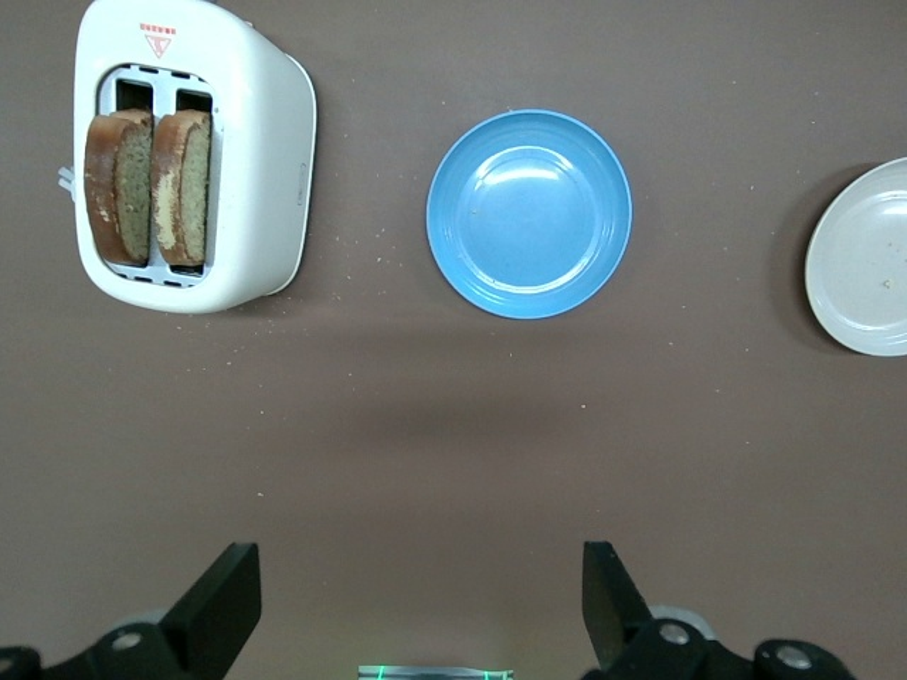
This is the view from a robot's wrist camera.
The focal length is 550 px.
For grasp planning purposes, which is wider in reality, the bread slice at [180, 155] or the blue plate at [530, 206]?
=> the blue plate
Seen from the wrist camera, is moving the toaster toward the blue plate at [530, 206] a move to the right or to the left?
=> right
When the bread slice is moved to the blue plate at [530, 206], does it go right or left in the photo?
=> right
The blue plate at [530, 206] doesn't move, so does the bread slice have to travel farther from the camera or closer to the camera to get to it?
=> farther
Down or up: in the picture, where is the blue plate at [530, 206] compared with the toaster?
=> down
